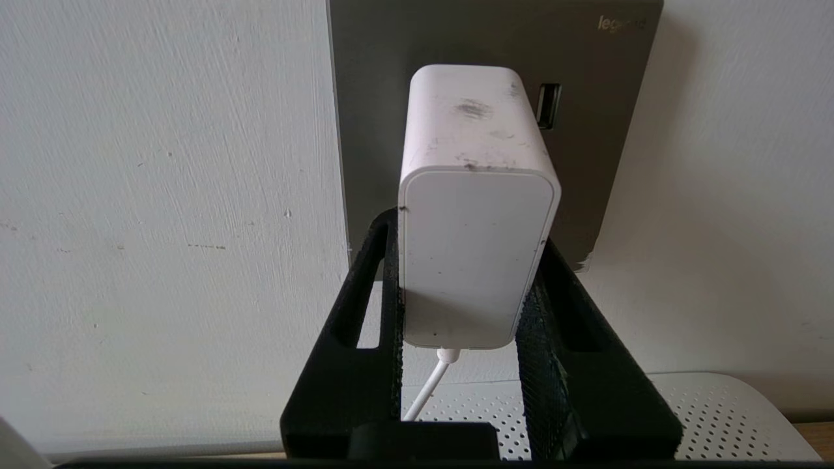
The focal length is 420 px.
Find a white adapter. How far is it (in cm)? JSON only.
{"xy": [479, 184], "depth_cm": 8.1}
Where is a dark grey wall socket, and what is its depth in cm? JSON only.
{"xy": [575, 44], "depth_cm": 11.5}
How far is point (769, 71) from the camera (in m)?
0.132
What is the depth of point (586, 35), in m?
0.113
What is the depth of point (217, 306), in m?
0.167
